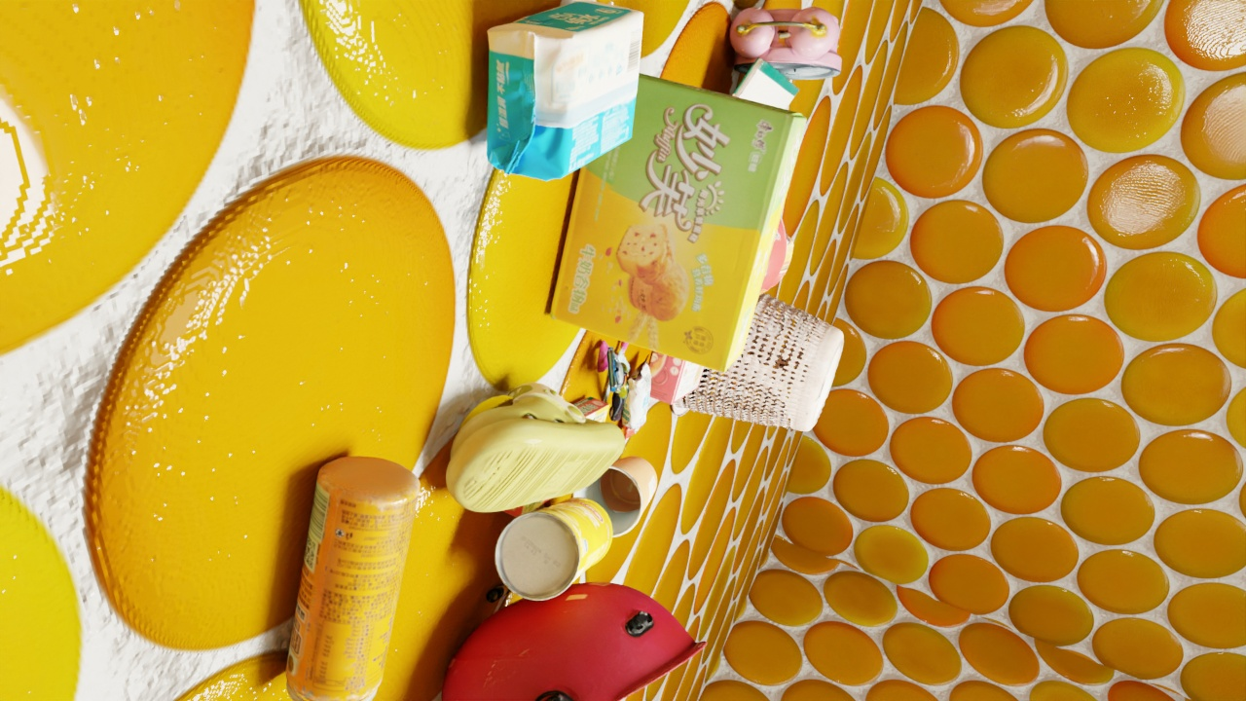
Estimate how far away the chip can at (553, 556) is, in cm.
80.3
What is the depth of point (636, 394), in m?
1.016
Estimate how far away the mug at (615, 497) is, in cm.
101.2
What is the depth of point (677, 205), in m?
0.686
